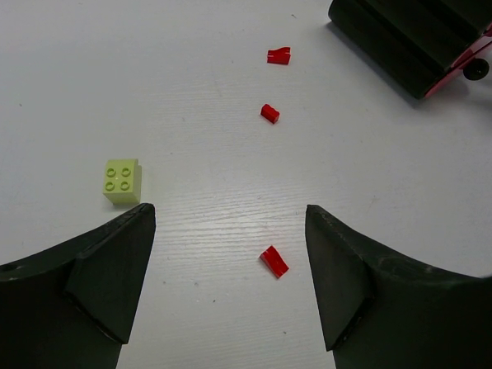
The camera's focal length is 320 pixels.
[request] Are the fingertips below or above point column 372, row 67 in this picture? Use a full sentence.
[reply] In the picture, the fingertips are below point column 372, row 67.
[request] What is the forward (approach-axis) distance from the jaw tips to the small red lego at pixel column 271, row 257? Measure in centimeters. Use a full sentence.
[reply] Along where the gripper points, the separation between its tips and the small red lego at pixel column 271, row 257 is 7.4 centimeters.
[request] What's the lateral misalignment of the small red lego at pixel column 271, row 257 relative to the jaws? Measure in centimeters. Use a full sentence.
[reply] The side-to-side move that centers the gripper on the small red lego at pixel column 271, row 257 is 3.9 centimeters to the right.
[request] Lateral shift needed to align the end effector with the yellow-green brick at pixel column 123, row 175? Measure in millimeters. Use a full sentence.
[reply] The off-center distance of the yellow-green brick at pixel column 123, row 175 from the gripper centerline is 124 millimeters to the left.
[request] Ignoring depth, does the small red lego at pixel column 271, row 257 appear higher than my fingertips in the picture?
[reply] No.
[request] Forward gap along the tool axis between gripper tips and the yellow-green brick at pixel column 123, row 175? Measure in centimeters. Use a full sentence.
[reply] The forward offset of the yellow-green brick at pixel column 123, row 175 from the gripper's fingertips along the gripper's pointing direction is 14.1 centimeters.
